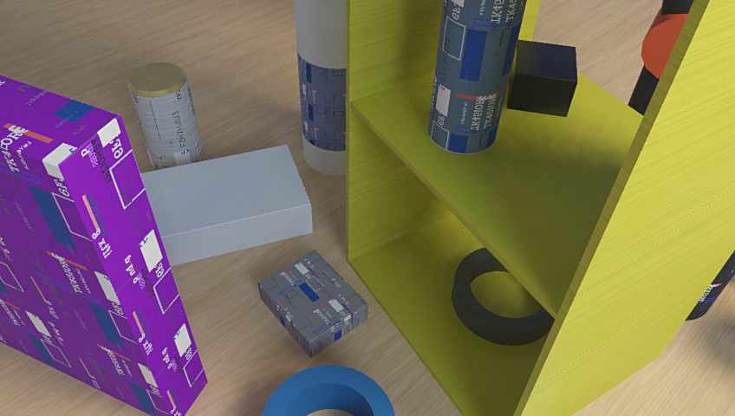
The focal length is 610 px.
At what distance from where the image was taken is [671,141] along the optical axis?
0.279 metres

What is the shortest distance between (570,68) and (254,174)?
361 mm

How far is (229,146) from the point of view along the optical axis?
795 millimetres

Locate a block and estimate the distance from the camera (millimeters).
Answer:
(543, 78), 481 millimeters

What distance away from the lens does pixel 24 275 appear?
43.7 centimetres

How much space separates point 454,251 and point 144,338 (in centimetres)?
35.0

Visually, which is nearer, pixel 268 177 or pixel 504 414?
pixel 504 414

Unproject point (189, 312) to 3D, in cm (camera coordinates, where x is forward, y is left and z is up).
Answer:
(61.5, 18.0, -10.5)

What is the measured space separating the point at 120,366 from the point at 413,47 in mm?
349

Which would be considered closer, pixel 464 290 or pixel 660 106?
pixel 660 106

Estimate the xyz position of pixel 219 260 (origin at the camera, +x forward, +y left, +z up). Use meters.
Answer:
(0.663, 0.161, -0.057)

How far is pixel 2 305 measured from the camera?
0.507 m

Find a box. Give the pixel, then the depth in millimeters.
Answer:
[313, 302], 593 millimeters

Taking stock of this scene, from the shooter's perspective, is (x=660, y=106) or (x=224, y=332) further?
(x=224, y=332)

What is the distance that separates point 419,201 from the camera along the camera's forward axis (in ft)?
2.166

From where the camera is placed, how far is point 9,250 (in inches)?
16.44

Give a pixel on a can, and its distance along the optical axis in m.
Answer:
(165,114), 0.690 m

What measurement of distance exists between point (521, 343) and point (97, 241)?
1.313 ft

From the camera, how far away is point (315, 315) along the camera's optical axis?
583 millimetres

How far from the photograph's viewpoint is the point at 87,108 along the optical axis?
0.346 meters
